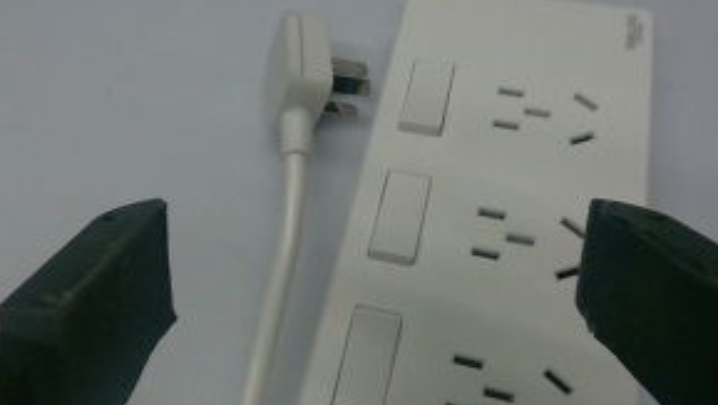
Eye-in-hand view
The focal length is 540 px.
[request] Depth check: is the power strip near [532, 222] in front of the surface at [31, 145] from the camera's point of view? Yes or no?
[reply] yes
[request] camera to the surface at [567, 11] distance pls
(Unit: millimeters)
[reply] ~192 millimeters
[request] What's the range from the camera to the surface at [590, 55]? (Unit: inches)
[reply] ~7.2 inches
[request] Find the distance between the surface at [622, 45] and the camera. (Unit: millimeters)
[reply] ~185 millimeters
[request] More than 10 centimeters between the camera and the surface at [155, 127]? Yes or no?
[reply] yes
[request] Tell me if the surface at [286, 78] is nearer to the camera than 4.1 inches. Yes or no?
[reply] no
